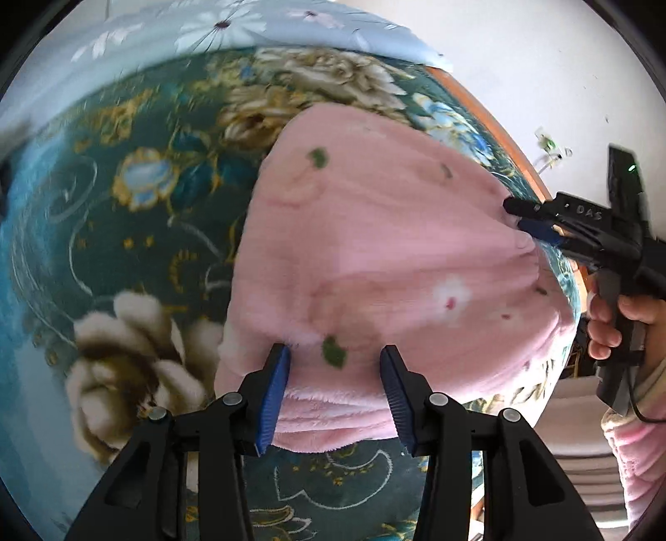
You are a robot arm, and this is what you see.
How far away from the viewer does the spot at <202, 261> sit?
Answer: 6.6 inches.
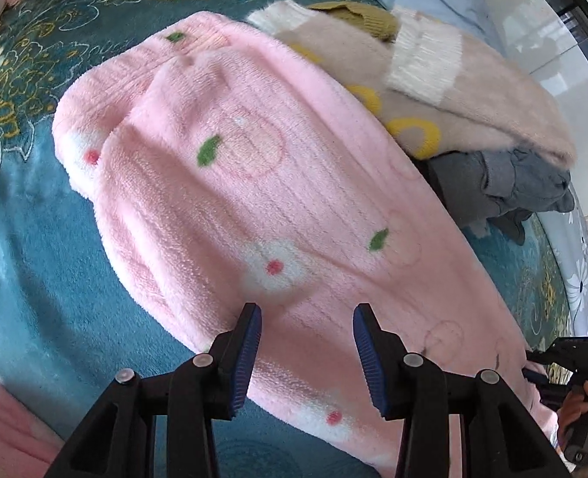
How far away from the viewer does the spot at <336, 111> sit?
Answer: 5.8 inches.
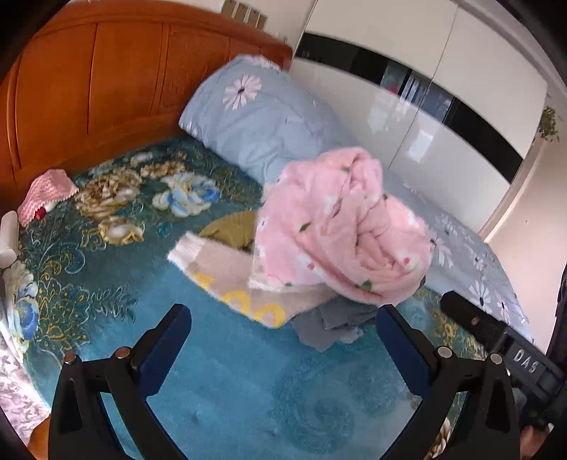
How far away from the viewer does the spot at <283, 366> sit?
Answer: 10.9 inches.
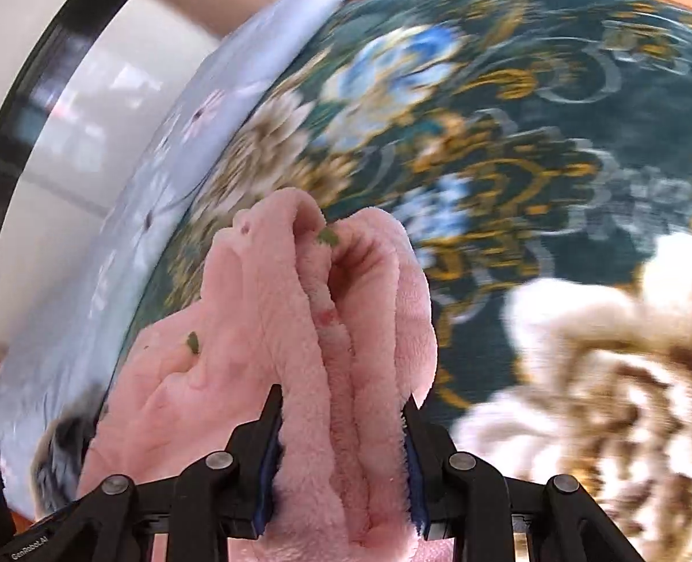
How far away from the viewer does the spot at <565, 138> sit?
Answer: 7.6 inches.
